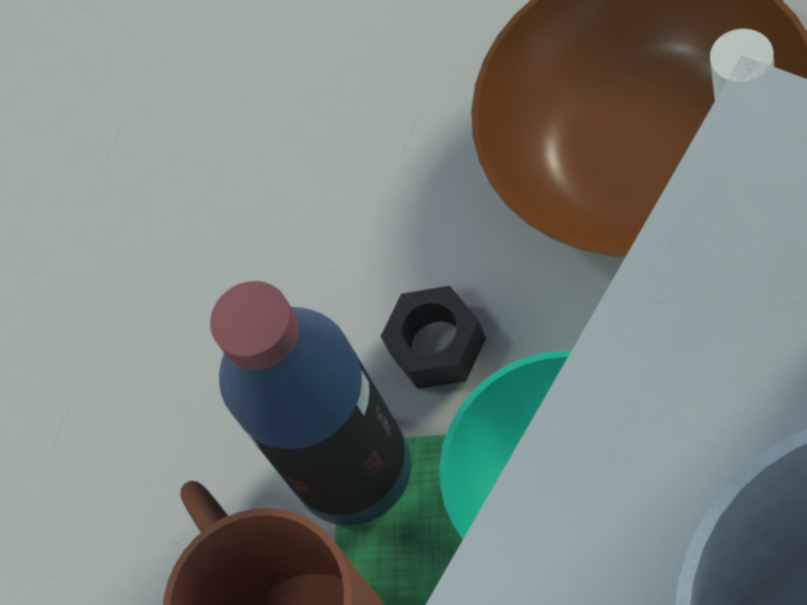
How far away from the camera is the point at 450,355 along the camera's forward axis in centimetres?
80.0

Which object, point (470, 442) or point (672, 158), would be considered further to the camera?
point (672, 158)

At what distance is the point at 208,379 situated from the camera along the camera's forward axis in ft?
2.767

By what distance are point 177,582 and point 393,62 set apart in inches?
11.85

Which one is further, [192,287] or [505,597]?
[192,287]

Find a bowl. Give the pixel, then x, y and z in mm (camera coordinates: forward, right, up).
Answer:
(606, 106), at (855, 95, 91)

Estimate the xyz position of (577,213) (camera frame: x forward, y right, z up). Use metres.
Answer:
(0.828, 0.078, 0.040)

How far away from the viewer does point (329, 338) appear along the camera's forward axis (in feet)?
2.292

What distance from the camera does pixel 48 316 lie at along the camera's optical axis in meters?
0.876

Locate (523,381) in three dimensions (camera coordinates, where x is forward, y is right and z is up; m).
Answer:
(0.785, 0.051, -0.034)

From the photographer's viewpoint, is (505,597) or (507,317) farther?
(507,317)

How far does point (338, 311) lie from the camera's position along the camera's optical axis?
844 mm

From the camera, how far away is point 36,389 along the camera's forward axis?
0.860 m

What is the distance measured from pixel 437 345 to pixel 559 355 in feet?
0.235

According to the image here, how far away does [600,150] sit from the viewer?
84.6cm

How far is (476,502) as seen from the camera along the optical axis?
0.776m

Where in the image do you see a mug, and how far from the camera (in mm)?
(261, 560), 761 mm

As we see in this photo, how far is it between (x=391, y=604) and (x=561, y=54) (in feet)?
0.881

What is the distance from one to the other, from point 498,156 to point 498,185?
0.079 feet
